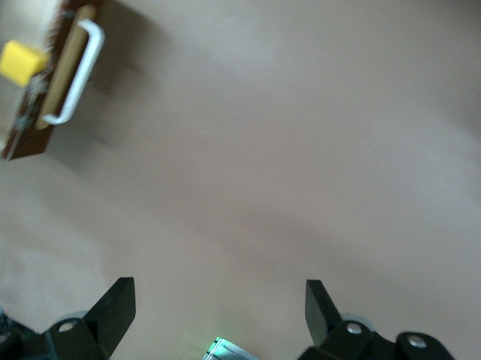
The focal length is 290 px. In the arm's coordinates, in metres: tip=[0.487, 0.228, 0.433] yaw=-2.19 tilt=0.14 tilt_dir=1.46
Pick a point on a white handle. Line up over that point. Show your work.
White handle: pixel (94, 30)
Going straight down, the gripper lands at: (262, 170)
Error right in the picture ≈ -0.245 m
Error up in the picture ≈ 0.234 m
Picture right, in the arm's axes = (cos(yaw), sin(yaw)) = (cos(-2.19), sin(-2.19)) = (-0.580, -0.814)
Picture up, in the arm's axes = (-sin(yaw), cos(yaw)) = (0.814, -0.580)
Move = error right × picture right + error up × picture up = -0.245 × (-0.580, -0.814) + 0.234 × (0.814, -0.580) = (0.333, 0.064) m
Goal = tip + move = (0.487, 0.228) + (0.333, 0.064) = (0.820, 0.292) m
Distance to move = √(0.333² + 0.064²) = 0.339 m
Lined up already (within 0.02 m)? 0.339 ≥ 0.02, so no
